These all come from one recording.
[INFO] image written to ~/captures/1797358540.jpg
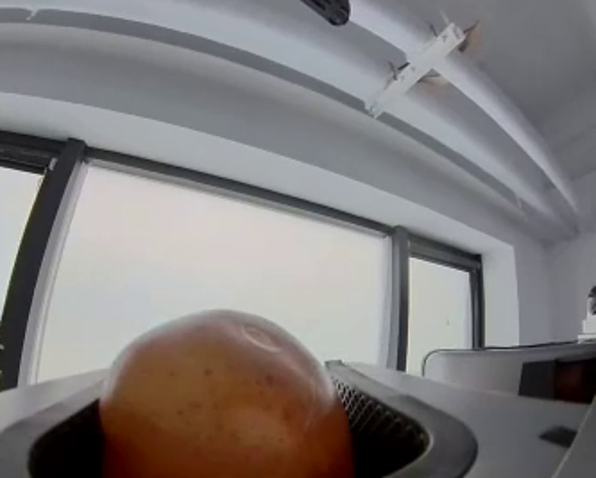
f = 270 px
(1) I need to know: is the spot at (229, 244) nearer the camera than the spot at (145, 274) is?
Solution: no
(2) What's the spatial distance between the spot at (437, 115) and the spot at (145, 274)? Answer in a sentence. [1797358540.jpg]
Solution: The straight-line distance between the spot at (437, 115) and the spot at (145, 274) is 1262 mm.
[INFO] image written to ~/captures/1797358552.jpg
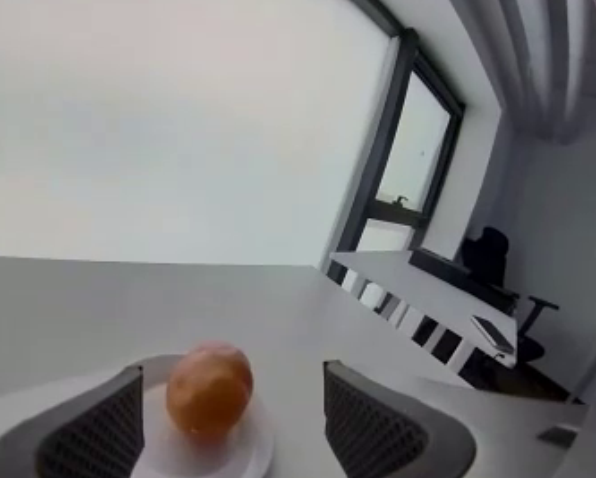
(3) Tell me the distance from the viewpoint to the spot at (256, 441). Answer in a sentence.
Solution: The depth of the spot at (256, 441) is 206 mm.
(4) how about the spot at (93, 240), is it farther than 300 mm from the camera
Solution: yes
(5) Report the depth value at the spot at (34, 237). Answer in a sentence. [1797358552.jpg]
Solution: The spot at (34, 237) lies at roughly 513 mm from the camera.
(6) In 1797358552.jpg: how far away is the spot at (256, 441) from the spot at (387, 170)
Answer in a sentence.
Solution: A string stretched from the spot at (387, 170) to the spot at (256, 441) would measure 1422 mm.
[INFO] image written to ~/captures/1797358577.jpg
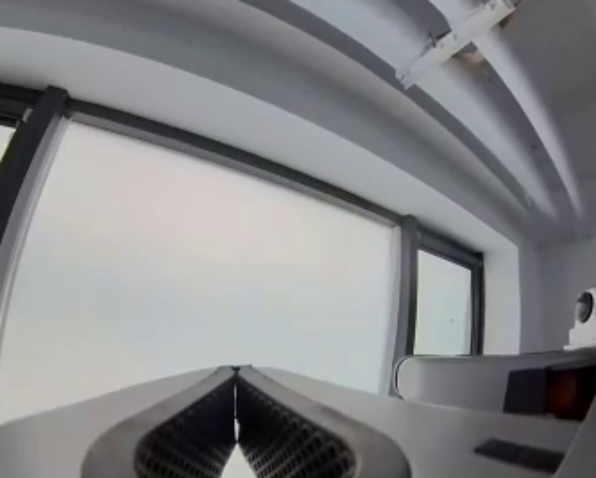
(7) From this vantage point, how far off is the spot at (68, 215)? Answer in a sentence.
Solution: Seen from the camera, the spot at (68, 215) lies at a depth of 637 mm.
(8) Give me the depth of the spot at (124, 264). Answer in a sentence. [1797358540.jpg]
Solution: From where the picture was taken, the spot at (124, 264) is about 876 mm away.
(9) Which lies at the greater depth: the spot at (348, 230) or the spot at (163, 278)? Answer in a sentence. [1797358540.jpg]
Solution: For the spot at (348, 230) versus the spot at (163, 278), the deeper object is the spot at (348, 230).
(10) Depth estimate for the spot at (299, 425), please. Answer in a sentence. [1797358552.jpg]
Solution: The camera depth at the spot at (299, 425) is 260 mm.
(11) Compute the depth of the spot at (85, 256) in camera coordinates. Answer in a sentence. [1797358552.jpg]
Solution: Seen from the camera, the spot at (85, 256) lies at a depth of 637 mm.
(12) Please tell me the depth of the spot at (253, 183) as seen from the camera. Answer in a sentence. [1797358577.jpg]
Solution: The distance between the lens and the spot at (253, 183) is 1031 mm.
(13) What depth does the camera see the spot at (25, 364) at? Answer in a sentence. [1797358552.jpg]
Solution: Seen from the camera, the spot at (25, 364) lies at a depth of 171 mm.
